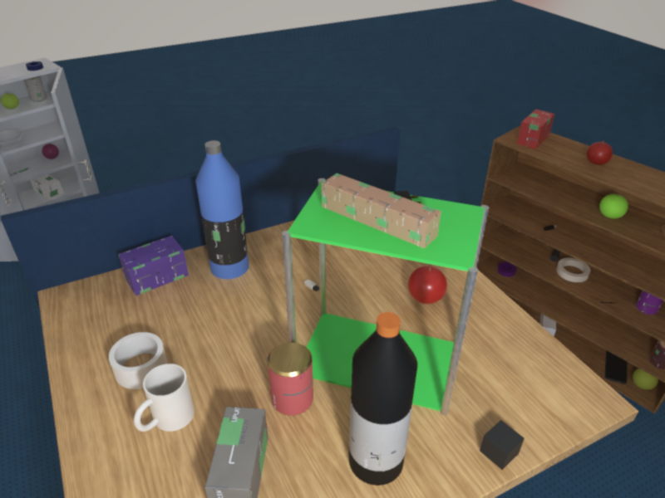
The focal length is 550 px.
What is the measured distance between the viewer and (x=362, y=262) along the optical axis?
1.29 meters

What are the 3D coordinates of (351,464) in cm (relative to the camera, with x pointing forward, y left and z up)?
(86.5, -2.9, -33.7)

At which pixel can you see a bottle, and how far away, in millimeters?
(381, 402), 730 millimeters

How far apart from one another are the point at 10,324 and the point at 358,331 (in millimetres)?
1647

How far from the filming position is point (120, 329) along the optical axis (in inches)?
43.87

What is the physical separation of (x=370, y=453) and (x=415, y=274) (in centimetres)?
44.2

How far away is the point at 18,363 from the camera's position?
1.97m

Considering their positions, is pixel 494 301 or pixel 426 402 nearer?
pixel 426 402

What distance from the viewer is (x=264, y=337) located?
1.10m

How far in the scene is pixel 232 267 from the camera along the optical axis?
122.4 centimetres

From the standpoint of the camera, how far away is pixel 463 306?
802 millimetres

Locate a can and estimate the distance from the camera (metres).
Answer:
(291, 378), 0.890 metres

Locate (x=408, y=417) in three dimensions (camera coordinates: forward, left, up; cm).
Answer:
(78.2, -10.7, -23.9)

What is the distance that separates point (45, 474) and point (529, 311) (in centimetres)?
176.4

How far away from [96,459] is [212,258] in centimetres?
47.2

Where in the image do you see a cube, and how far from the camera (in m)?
[501,444], 0.859 m

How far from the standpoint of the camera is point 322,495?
838mm

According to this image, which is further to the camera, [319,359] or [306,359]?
[319,359]

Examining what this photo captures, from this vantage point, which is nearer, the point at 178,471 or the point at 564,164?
the point at 178,471

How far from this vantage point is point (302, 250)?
1328 mm
